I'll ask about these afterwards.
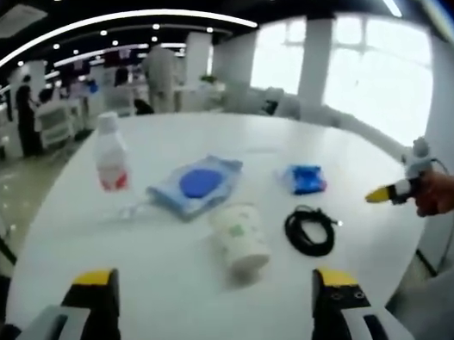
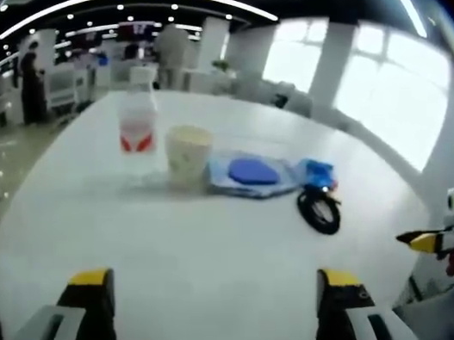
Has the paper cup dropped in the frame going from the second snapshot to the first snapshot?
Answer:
Yes
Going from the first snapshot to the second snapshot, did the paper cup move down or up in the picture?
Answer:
Up
